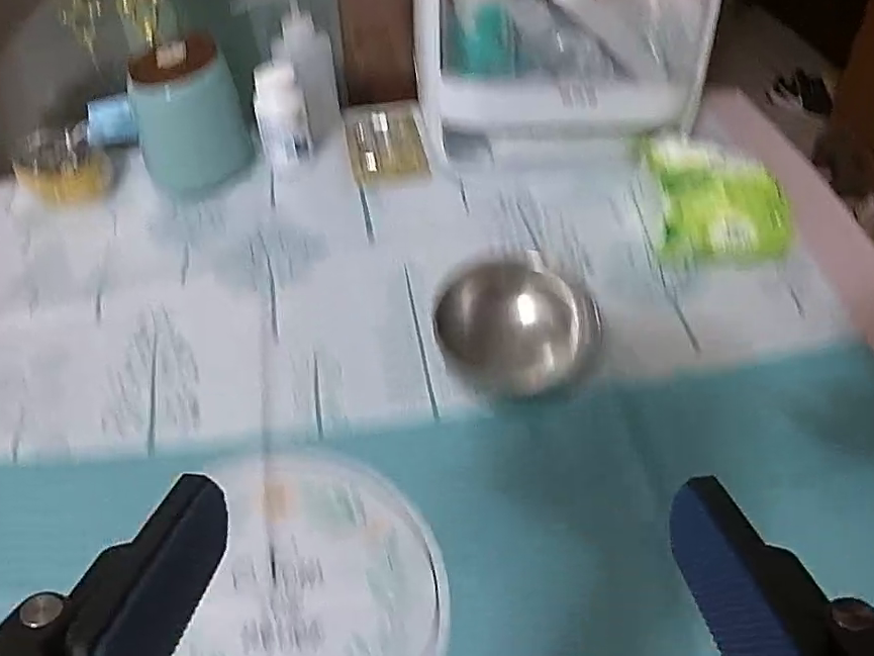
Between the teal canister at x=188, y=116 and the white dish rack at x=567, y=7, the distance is 34 cm.
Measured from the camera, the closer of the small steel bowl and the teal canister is the small steel bowl.
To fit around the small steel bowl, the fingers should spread 11 cm.
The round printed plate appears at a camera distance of 33 cm.
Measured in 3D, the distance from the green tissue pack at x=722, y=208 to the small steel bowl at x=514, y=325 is 22 cm.
